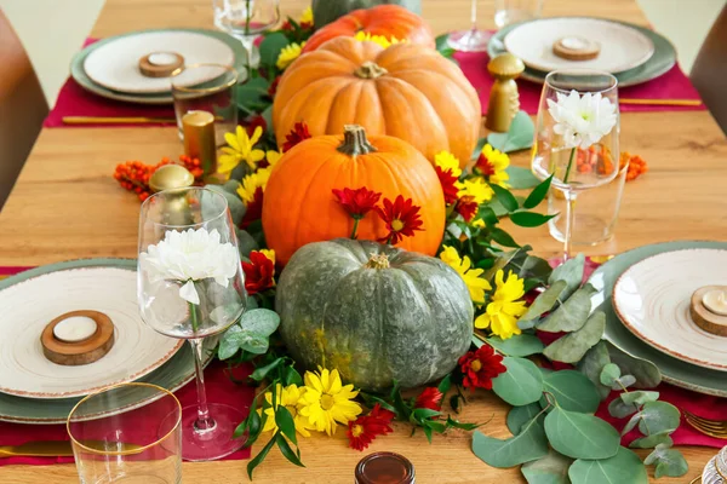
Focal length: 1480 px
**In three-dimensional space, how far apart are the small orange pumpkin located at (379, 96) and the green rimmed plate located at (623, 78)? Tell me briefly.**
That's roughly 0.41m.

**Measure the straight-line distance from the point at (52, 311) to the wine glass located at (193, 297). Tell me briefly.**
About 0.25m.

**Checking: how far is the white dinner plate located at (139, 45) from the green pumpkin located at (375, 313)? Tell me briefly.**
0.80m or so.

